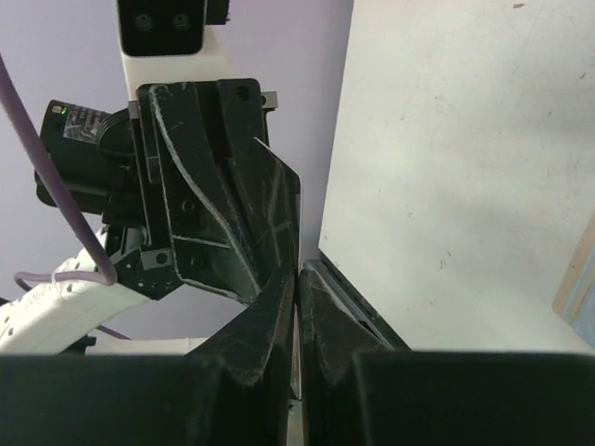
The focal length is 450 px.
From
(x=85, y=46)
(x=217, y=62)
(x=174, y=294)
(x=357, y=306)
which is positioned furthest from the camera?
(x=174, y=294)

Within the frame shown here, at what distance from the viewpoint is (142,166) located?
0.238 metres

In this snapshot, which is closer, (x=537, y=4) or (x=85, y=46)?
(x=537, y=4)

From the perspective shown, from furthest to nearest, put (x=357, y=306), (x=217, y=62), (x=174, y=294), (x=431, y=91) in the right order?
(x=174, y=294) > (x=357, y=306) > (x=431, y=91) > (x=217, y=62)

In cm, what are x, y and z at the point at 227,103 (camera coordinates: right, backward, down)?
(-3.5, -22.5, -6.0)

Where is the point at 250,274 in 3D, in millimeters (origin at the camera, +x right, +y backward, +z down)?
(-19, -184, 21)

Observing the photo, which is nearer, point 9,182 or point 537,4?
point 537,4

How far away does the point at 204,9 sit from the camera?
226mm

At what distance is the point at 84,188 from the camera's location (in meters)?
0.289

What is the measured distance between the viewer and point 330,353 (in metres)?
0.076

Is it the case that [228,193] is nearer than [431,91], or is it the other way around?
[228,193]

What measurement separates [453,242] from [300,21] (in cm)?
49.5

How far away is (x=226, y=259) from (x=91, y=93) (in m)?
0.603

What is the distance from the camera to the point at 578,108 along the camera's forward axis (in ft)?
0.996

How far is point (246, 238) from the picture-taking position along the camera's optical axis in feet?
0.629

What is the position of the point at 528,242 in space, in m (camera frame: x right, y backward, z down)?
(0.178, -0.342, 0.015)

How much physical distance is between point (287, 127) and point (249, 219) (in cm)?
61.3

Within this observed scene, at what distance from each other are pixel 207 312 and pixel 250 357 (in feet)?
2.620

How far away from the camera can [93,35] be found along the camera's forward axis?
677 millimetres

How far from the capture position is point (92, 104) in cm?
70.2

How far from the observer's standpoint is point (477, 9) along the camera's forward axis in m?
0.413

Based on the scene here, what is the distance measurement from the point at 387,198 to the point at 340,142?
0.667ft

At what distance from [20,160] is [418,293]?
2.030 ft
